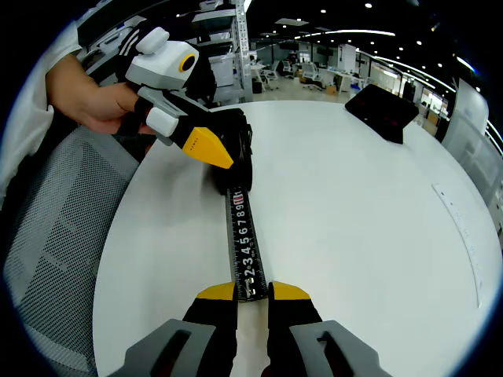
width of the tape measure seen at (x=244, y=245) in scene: 2.3 cm
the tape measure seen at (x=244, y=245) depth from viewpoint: 13.1 cm
